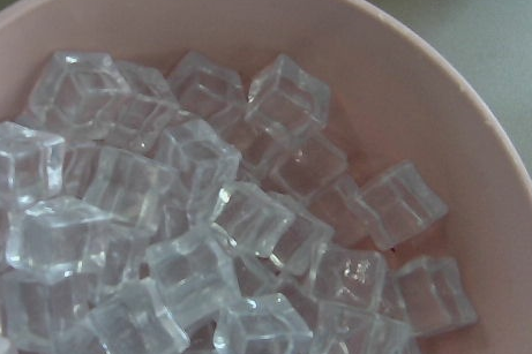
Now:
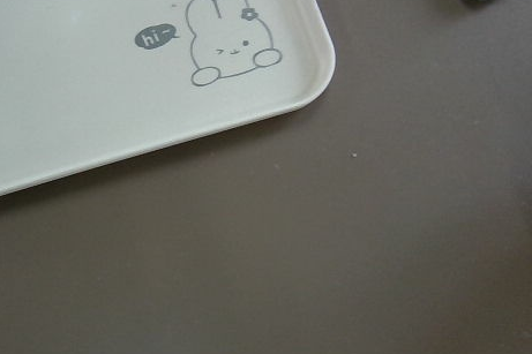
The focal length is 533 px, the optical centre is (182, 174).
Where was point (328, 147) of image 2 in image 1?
out of view
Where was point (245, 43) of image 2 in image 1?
out of view
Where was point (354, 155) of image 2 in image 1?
out of view
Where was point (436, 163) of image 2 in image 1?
out of view
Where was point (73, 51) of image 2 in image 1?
out of view
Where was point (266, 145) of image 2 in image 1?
out of view
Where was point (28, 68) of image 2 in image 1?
out of view
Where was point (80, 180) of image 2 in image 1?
out of view
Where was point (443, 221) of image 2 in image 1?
out of view
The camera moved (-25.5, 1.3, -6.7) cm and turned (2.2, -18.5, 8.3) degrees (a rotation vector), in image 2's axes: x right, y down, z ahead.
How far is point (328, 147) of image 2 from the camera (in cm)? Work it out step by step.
Match in image 1: out of view, so can't triangulate
Depth by eye ≈ 32.7 cm
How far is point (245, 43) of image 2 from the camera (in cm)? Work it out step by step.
Match in image 1: out of view, so can't triangulate
Depth by eye ≈ 34.8 cm
